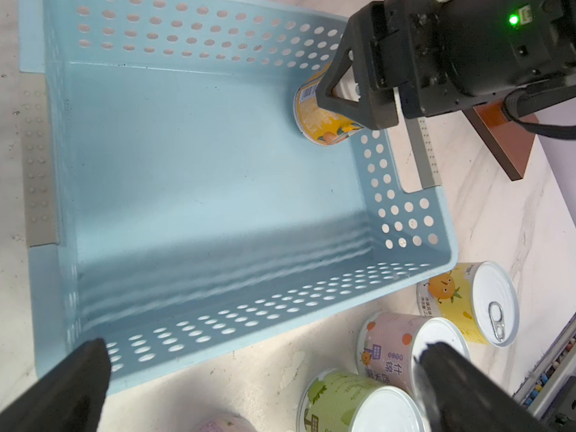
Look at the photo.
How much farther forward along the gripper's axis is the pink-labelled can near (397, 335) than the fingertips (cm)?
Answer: 12.7 centimeters
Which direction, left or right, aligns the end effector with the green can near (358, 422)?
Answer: right
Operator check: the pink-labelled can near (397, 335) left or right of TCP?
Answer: right
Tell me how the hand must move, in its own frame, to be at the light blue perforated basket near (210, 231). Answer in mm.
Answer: left 47 millimeters, down 69 millimeters, forward 155 millimeters
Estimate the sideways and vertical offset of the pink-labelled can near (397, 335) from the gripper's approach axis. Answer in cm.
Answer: right 11.0 centimeters, down 15.0 centimeters
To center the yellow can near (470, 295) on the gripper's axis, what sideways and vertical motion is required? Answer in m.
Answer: right 0.193 meters, down 0.146 meters
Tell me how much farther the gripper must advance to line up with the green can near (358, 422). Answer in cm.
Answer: 6.3 centimeters
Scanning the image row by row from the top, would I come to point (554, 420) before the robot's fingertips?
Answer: no
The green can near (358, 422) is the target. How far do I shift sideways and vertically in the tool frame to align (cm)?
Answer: right 6.1 centimeters, down 15.1 centimeters
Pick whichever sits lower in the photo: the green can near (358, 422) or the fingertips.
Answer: the green can near (358, 422)
